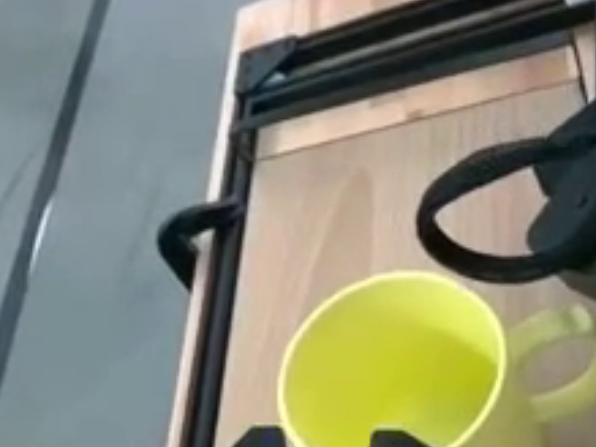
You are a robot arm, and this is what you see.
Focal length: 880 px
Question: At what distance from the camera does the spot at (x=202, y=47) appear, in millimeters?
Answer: about 2576 mm

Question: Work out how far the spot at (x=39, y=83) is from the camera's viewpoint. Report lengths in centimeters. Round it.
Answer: about 286 cm

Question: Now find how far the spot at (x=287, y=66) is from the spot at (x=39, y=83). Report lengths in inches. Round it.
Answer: about 86 in

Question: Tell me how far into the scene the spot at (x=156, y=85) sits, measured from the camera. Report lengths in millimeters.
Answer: about 2555 mm

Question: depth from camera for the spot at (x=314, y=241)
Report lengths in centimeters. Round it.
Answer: about 50 cm

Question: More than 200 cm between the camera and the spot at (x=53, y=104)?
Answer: yes

